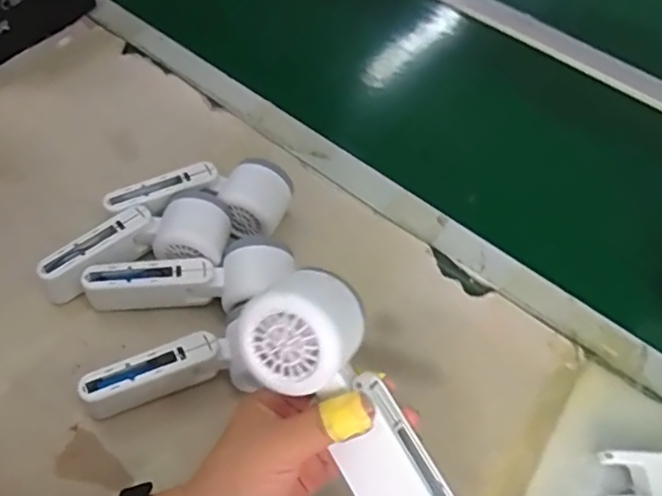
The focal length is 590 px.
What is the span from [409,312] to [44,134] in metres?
0.38

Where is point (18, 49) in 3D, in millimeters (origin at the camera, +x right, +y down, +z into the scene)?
(-335, -213, 576)

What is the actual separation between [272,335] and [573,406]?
0.951ft

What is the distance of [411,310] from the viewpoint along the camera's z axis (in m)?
0.52

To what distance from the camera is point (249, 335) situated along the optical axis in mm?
315

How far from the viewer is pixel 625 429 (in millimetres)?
493

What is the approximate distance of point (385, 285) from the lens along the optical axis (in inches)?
20.72

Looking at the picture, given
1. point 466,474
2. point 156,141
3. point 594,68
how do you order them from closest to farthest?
point 466,474 → point 156,141 → point 594,68

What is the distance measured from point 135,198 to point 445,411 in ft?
0.99

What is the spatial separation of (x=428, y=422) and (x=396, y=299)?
10.1 cm

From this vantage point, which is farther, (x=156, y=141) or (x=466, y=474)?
(x=156, y=141)

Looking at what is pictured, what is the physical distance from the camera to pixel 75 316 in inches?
17.88

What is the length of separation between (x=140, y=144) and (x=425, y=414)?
0.35 m

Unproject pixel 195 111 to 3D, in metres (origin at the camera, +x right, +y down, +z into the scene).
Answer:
(-0.142, -0.139, 0.587)

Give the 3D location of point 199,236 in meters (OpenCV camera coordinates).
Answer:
(-0.109, -0.009, 0.468)

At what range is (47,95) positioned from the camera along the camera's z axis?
56.0 centimetres

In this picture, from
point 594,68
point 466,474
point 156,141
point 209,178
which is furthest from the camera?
point 594,68

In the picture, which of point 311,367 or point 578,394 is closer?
point 311,367

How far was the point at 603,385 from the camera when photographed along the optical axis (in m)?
0.51

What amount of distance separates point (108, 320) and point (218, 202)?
13.5 cm

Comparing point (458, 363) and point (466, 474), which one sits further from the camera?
point (458, 363)

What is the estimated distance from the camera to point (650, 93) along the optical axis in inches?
34.36

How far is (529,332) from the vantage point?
1.749ft
